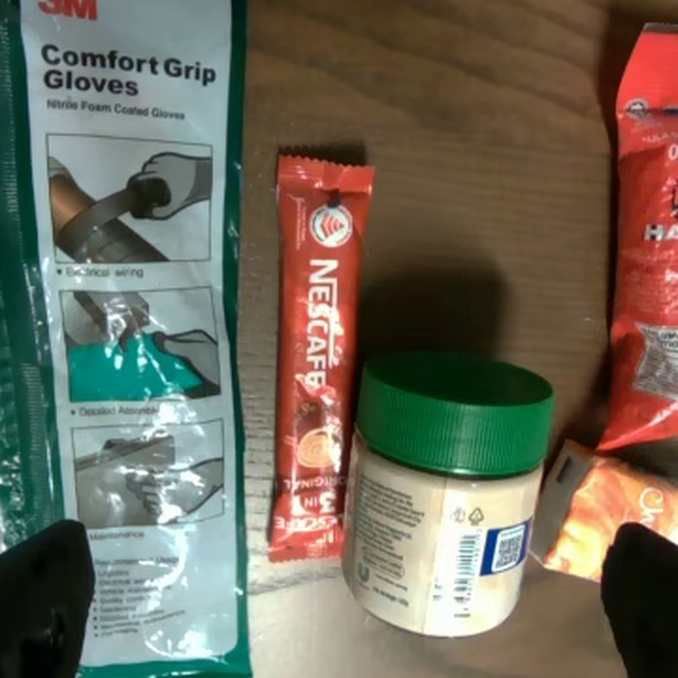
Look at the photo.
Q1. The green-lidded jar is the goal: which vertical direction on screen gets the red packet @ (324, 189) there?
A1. Down.

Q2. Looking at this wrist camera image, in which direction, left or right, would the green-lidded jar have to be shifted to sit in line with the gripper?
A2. Left.

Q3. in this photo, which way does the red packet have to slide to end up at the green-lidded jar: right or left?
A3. Right.

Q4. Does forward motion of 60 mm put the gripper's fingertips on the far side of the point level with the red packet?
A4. No.

